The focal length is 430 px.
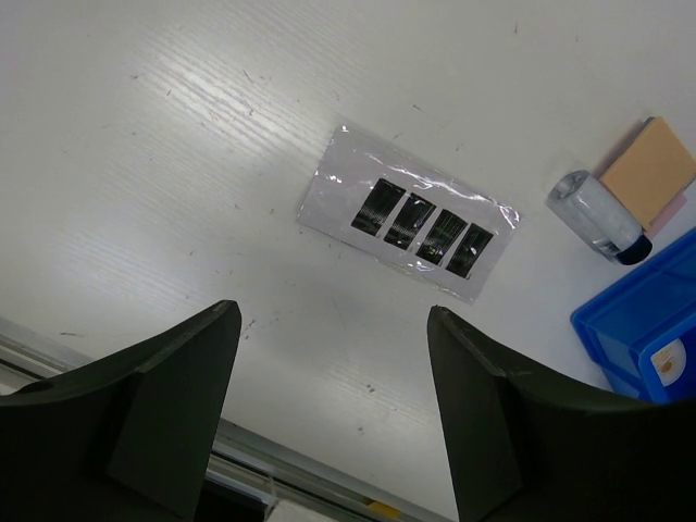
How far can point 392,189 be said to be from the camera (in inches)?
13.15

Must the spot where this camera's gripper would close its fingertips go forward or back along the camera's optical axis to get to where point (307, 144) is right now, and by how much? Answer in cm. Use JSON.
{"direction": "forward", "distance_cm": 16.8}

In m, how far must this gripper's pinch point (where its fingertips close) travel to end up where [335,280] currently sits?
0.196

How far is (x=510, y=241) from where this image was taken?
36.1cm

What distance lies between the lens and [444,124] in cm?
33.0

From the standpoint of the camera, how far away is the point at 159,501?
0.090 m

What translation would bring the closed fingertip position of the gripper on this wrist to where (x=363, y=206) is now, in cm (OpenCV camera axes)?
(1.8, -6.3, 18.4)

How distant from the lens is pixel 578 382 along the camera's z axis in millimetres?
82

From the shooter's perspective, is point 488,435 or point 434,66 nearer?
point 488,435

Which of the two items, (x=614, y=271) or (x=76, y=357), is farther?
(x=614, y=271)

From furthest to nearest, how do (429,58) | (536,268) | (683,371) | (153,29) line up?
(683,371)
(536,268)
(429,58)
(153,29)

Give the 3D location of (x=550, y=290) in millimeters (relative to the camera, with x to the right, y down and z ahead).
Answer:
(180, 23, 378)

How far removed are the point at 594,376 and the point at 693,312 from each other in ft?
0.404

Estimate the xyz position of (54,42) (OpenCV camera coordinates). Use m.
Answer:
(-0.193, -0.146, 0.279)

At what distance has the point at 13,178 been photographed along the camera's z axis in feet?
0.959

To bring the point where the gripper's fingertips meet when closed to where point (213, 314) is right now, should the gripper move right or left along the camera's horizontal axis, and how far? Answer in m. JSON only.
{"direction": "left", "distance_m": 0.034}

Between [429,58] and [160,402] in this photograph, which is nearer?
[160,402]

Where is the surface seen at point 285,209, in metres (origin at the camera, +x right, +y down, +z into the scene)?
(-0.048, -0.042, 0.326)

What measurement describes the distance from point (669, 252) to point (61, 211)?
50.0cm

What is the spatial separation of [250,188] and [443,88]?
6.48 inches

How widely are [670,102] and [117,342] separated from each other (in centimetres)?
49.1

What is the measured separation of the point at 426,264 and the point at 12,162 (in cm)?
31.0

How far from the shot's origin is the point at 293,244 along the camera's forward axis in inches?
13.11

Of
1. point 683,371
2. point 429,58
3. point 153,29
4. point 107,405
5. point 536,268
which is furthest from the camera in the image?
point 683,371

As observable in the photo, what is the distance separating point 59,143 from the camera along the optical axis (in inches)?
11.49

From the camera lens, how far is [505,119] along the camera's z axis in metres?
0.337

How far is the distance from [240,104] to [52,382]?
0.871 ft
